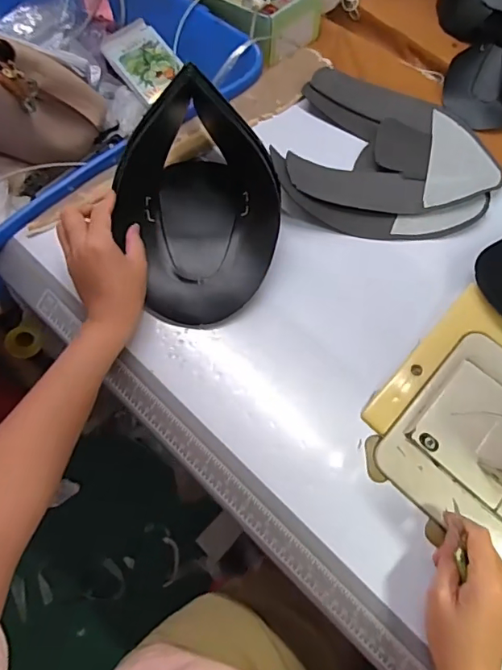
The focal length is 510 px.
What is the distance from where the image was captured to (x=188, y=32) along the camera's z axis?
792mm

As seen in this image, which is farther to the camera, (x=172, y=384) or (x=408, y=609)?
(x=172, y=384)

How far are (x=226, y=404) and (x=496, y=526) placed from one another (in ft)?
0.875

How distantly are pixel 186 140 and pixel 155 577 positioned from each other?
89.5 centimetres

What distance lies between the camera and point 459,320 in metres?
0.513

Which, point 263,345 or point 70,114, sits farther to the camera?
point 70,114

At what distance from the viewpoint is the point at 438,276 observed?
53.2 centimetres

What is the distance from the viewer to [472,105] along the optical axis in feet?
2.611

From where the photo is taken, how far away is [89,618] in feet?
3.581

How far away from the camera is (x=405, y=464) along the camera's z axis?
47.1 centimetres

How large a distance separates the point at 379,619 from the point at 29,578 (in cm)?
92.6

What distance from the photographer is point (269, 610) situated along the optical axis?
1.887ft

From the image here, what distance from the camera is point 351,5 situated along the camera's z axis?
0.915 meters

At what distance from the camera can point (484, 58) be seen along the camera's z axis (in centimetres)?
79.5

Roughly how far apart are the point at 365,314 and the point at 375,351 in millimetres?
42

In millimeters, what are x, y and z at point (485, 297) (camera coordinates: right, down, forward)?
(248, -39, 512)

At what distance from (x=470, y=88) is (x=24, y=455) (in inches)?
33.10

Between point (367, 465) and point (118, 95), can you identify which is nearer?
point (367, 465)

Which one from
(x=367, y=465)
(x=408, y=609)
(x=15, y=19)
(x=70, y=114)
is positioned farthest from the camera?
(x=15, y=19)

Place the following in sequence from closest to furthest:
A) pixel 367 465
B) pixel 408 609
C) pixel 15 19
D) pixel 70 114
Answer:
pixel 408 609 → pixel 367 465 → pixel 70 114 → pixel 15 19

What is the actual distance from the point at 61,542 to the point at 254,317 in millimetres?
880

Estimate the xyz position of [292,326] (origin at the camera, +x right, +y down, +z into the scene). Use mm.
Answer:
(44, -9, 523)

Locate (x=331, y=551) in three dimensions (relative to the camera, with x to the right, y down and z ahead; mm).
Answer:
(71, 183, 447)
